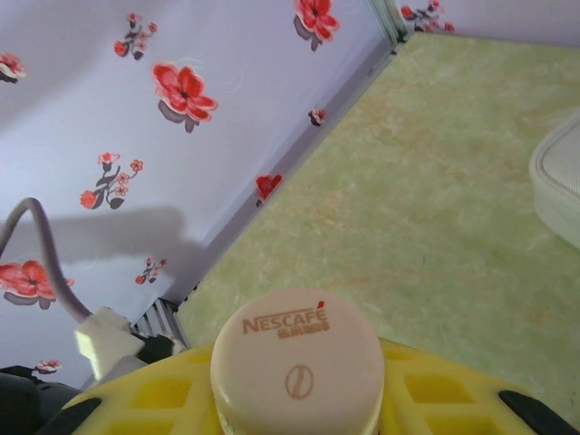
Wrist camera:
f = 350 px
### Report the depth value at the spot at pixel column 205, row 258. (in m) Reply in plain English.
Measured from the camera, the spot at pixel column 205, row 258 is 0.738 m away.

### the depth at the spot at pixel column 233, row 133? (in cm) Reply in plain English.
Relative to the camera, the spot at pixel column 233, row 133 sits at a depth of 64.8 cm.

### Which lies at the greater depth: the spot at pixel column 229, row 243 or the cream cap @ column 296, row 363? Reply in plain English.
Of the spot at pixel column 229, row 243 and the cream cap @ column 296, row 363, the more distant from the viewpoint is the spot at pixel column 229, row 243.

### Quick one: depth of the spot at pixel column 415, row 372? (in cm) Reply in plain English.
Looking through the camera, the spot at pixel column 415, row 372 is about 7.1 cm away.

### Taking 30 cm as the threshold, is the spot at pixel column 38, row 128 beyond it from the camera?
yep

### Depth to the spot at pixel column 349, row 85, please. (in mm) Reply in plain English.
The camera sees the spot at pixel column 349, row 85 at a depth of 730 mm.

